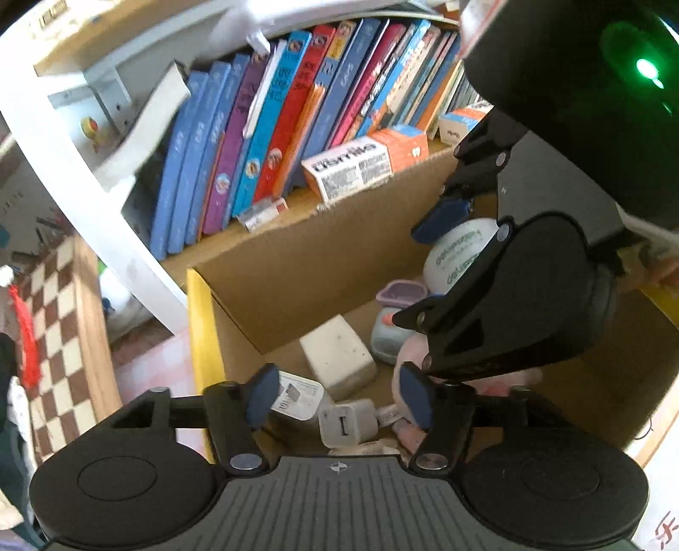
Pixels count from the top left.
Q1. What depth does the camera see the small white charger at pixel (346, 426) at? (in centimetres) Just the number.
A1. 17.7

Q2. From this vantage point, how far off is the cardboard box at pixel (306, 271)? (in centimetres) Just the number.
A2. 23.7

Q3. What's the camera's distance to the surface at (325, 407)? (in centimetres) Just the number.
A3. 19.0

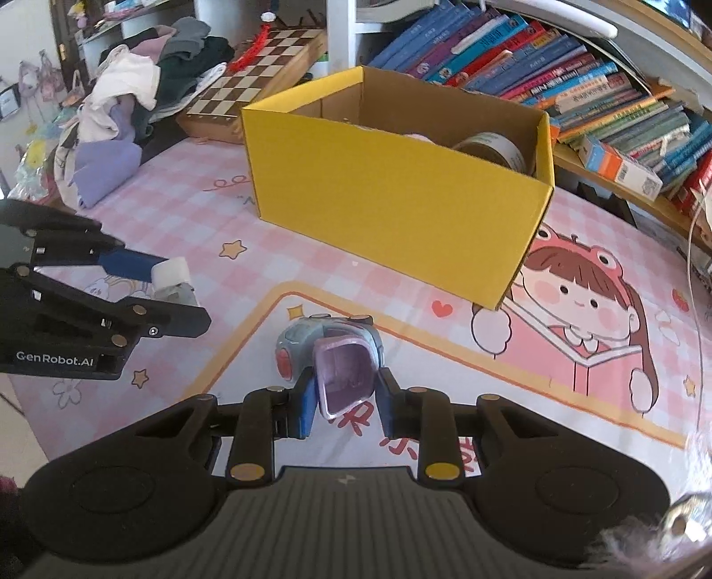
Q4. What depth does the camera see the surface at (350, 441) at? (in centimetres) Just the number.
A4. 18.7

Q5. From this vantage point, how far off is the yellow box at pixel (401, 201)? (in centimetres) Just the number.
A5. 22.2

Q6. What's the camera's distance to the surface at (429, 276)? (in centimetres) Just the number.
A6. 25.8

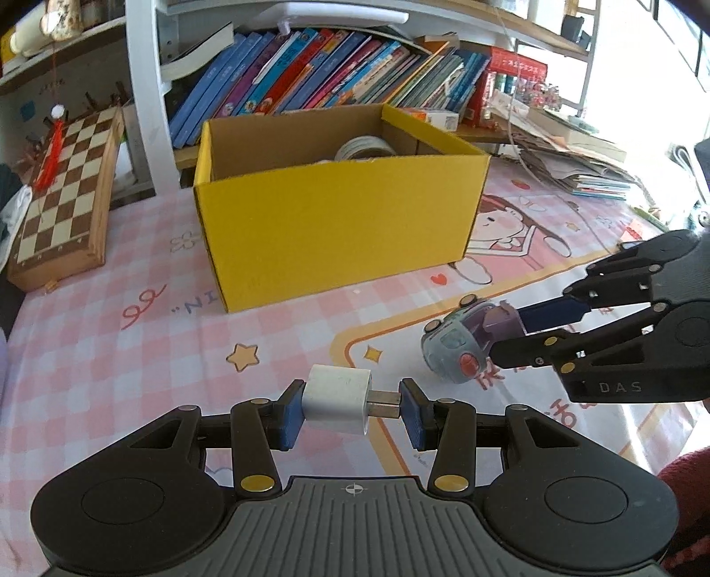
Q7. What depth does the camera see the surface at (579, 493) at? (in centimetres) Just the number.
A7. 4.8

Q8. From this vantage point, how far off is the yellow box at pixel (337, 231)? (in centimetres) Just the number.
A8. 24.8

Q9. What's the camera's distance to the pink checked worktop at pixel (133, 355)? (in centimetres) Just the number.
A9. 22.7

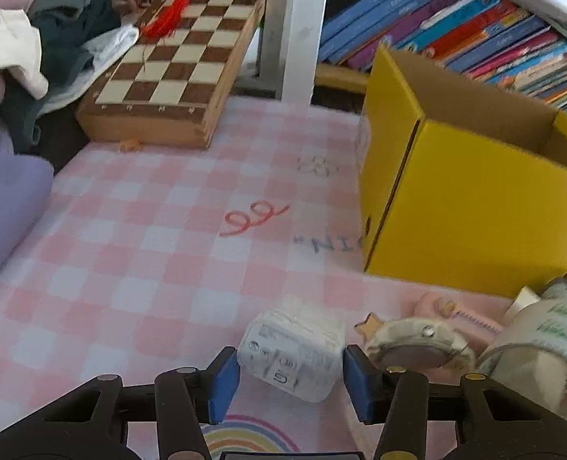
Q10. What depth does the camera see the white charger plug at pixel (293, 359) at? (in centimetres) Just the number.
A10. 13.7

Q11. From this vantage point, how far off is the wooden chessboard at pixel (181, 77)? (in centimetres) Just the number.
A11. 33.6

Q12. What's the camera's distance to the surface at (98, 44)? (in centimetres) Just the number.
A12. 36.5

